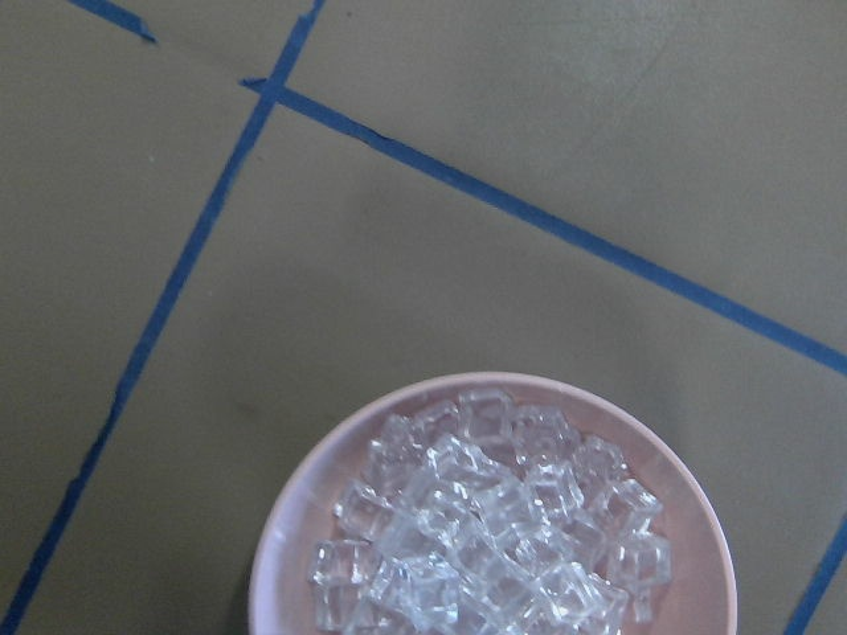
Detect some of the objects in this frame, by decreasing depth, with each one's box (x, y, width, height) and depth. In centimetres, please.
clear plastic cube: [334, 480, 59, 61], 31.4 cm
clear plastic cube: [363, 441, 59, 59], 30.9 cm
clear plastic cube: [413, 401, 46, 47], 30.7 cm
clear plastic cube: [308, 540, 72, 45], 30.6 cm
clear plastic cube: [312, 585, 49, 46], 30.4 cm
clear plastic cube: [512, 405, 69, 59], 30.4 cm
clear plastic cube: [459, 388, 54, 55], 30.2 cm
clear plastic cube: [572, 435, 55, 68], 30.1 cm
clear plastic cube: [426, 435, 86, 57], 29.8 cm
clear plastic cube: [525, 462, 59, 65], 29.7 cm
clear plastic cube: [564, 509, 42, 63], 29.7 cm
clear plastic cube: [590, 479, 73, 58], 29.7 cm
clear plastic cube: [606, 533, 65, 58], 29.6 cm
clear plastic cube: [472, 476, 69, 66], 29.2 cm
clear plastic cube: [515, 525, 59, 52], 29.1 cm
clear plastic cube: [375, 511, 71, 49], 28.9 cm
clear plastic cube: [539, 562, 64, 60], 28.7 cm
clear plastic cube: [449, 525, 50, 57], 28.7 cm
clear plastic cube: [402, 554, 57, 77], 28.5 cm
pink bowl: [249, 372, 488, 263], 27.1 cm

